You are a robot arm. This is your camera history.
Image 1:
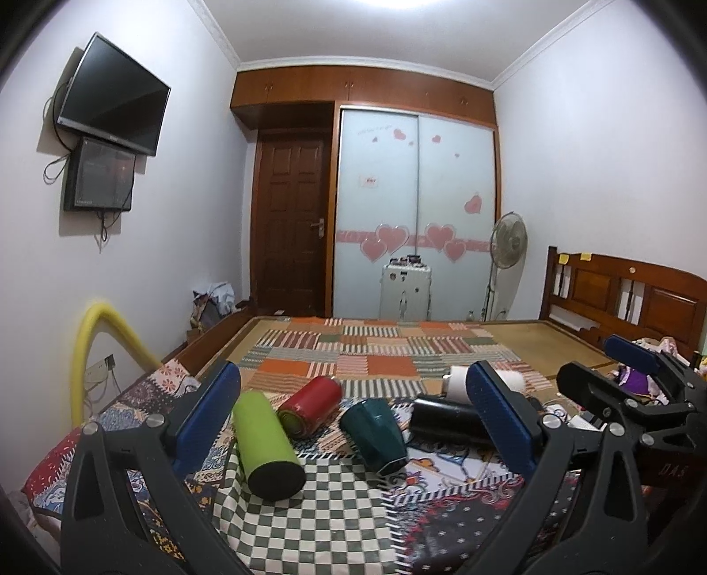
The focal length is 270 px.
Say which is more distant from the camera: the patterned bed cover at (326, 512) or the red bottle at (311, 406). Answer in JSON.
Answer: {"result": "red bottle"}
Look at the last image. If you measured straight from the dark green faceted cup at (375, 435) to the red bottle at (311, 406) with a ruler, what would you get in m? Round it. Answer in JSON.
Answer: {"result_m": 0.1}
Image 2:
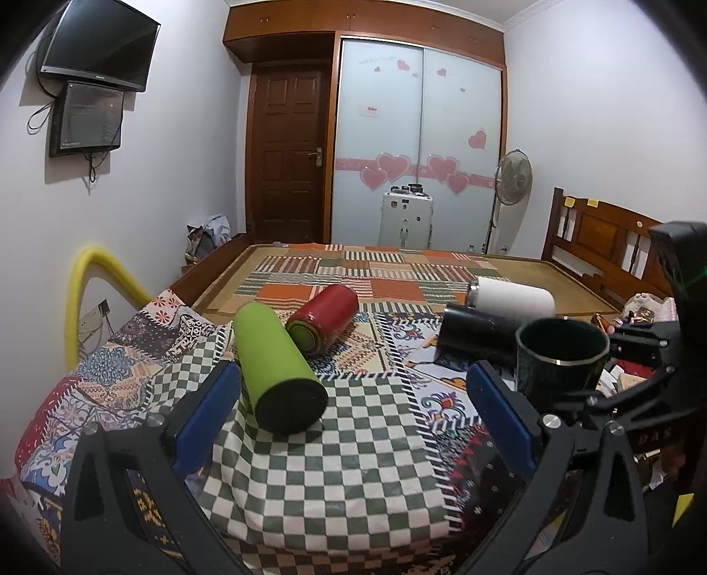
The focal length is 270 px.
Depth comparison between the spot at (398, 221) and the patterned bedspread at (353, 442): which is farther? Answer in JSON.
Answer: {"result": "spot at (398, 221)"}
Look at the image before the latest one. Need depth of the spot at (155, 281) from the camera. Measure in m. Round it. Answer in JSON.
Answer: {"result_m": 1.3}
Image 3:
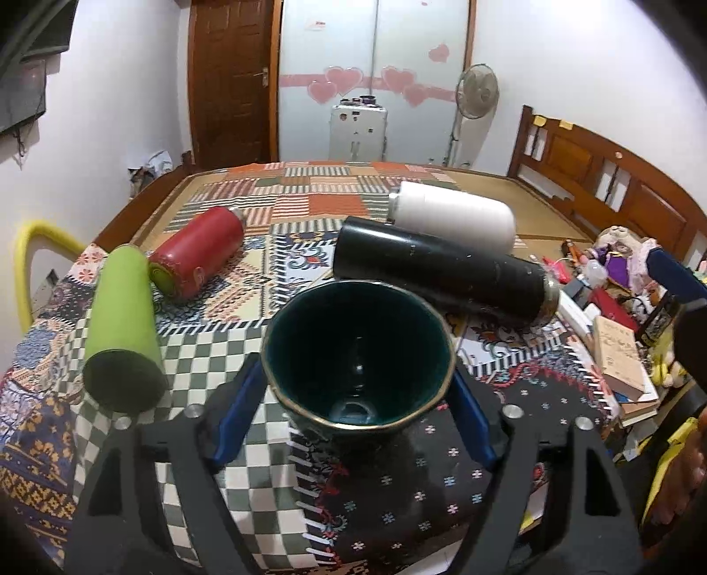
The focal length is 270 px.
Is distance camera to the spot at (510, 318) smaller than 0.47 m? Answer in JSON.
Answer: {"result": true}
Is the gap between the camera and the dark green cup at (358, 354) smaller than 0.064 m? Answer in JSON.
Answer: {"result": false}
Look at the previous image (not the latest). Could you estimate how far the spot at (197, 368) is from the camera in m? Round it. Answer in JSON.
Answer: {"result_m": 0.3}
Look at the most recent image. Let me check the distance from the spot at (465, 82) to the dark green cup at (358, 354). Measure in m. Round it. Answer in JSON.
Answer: {"result_m": 1.9}
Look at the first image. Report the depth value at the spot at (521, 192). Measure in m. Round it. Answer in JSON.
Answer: {"result_m": 1.9}
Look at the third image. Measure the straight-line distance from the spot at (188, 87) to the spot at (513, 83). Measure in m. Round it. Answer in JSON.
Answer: {"result_m": 2.8}
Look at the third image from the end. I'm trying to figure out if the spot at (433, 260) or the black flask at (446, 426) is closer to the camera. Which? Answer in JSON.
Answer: {"result": "black flask at (446, 426)"}
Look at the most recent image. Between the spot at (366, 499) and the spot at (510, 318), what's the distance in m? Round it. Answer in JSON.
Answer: {"result_m": 0.2}
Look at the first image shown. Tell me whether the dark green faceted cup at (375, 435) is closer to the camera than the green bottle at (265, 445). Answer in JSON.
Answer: {"result": false}
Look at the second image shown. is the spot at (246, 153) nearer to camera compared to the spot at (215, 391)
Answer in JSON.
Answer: {"result": false}
